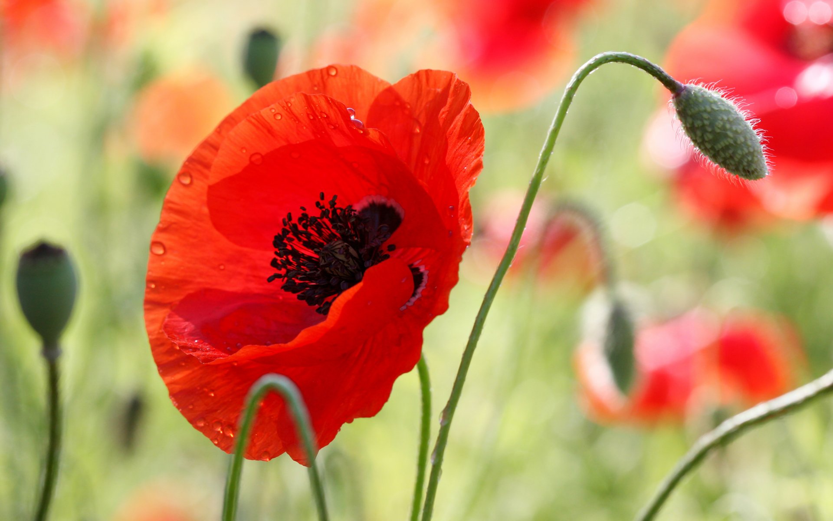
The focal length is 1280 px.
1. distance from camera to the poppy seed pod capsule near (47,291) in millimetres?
approximately 208 mm
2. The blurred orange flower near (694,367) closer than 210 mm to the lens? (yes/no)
no
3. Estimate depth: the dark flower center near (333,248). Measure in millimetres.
approximately 227 mm
